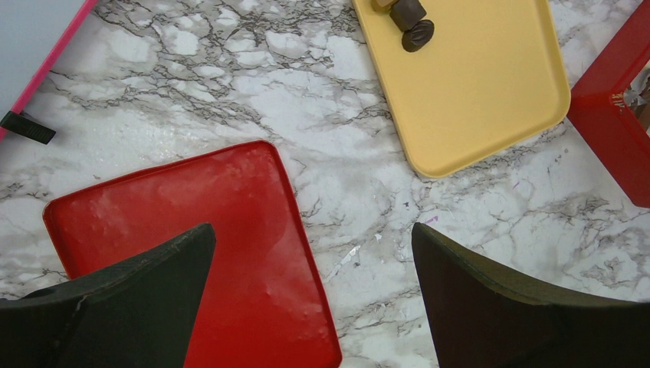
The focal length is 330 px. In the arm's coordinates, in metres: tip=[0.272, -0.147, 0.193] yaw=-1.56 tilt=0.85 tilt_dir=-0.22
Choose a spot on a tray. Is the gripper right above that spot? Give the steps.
Tray: at (264, 322)
Going straight down, the gripper lands at: (272, 199)
Offset right in the image ≈ -0.008 m
Offset up in the image ≈ -0.123 m
Image right, in the arm's axes = (cos(yaw), sin(yaw)) = (cos(-1.56), sin(-1.56)) = (0.011, -1.000)
Image up, in the arm's axes = (-sin(yaw), cos(yaw)) = (1.000, 0.011)
Move = offset right × image right + offset up × image up = -0.008 × (0.011, -1.000) + (-0.123) × (1.000, 0.011) = (-0.123, 0.007) m
Target = tip + move = (0.272, -0.147) + (-0.123, 0.007) = (0.149, -0.140) m
Distance to move = √((-0.123)² + 0.007²) = 0.123 m
Lined up (within 0.02 m)? 0.123 ≥ 0.02, so no
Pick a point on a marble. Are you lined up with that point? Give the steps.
Marble: at (188, 77)
Going straight down, the gripper lands at: (272, 199)
Offset right in the image ≈ -0.075 m
Offset up in the image ≈ 0.112 m
Image right, in the arm's axes = (cos(yaw), sin(yaw)) = (cos(-1.56), sin(-1.56)) = (0.011, -1.000)
Image up, in the arm's axes = (-sin(yaw), cos(yaw)) = (1.000, 0.011)
Move = offset right × image right + offset up × image up = -0.075 × (0.011, -1.000) + 0.112 × (1.000, 0.011) = (0.111, 0.076) m
Target = tip + move = (0.272, -0.147) + (0.111, 0.076) = (0.383, -0.071) m
Distance to move = √(0.111² + 0.076²) = 0.135 m
Lined up (within 0.02 m)? 0.135 ≥ 0.02, so no
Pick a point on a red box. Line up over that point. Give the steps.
Red box: at (603, 119)
Going straight down, the gripper lands at: (272, 199)
Offset right in the image ≈ 0.365 m
Offset up in the image ≈ 0.086 m
Image right, in the arm's axes = (cos(yaw), sin(yaw)) = (cos(-1.56), sin(-1.56)) = (0.011, -1.000)
Image up, in the arm's axes = (-sin(yaw), cos(yaw)) = (1.000, 0.011)
Move = offset right × image right + offset up × image up = 0.365 × (0.011, -1.000) + 0.086 × (1.000, 0.011) = (0.090, -0.364) m
Target = tip + move = (0.272, -0.147) + (0.090, -0.364) = (0.362, -0.511) m
Distance to move = √(0.090² + (-0.364)²) = 0.375 m
Lined up before moving (within 0.02 m)? 0.375 ≥ 0.02, so no
